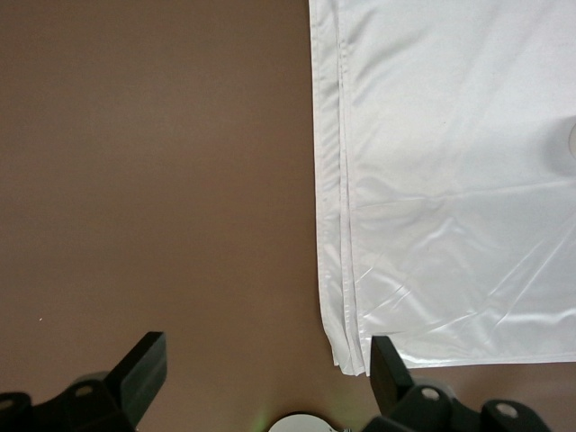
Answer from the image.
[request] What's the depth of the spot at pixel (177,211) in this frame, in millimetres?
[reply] roughly 589 millimetres
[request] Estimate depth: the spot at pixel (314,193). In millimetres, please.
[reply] roughly 584 millimetres
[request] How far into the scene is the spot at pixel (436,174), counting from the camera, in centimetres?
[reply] roughly 58.0 centimetres
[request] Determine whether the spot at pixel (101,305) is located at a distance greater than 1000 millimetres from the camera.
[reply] no
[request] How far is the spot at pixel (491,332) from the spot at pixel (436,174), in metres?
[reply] roughly 0.328 metres
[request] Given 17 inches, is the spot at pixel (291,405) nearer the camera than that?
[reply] no
